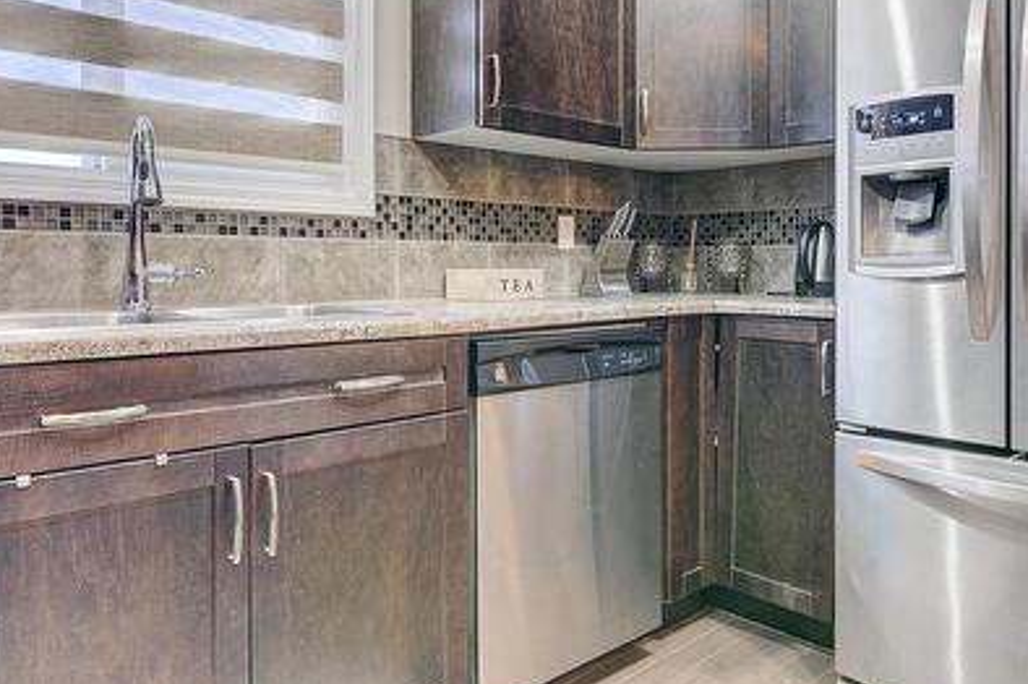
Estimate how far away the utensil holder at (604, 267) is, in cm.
278.7
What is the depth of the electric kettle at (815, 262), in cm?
257.8
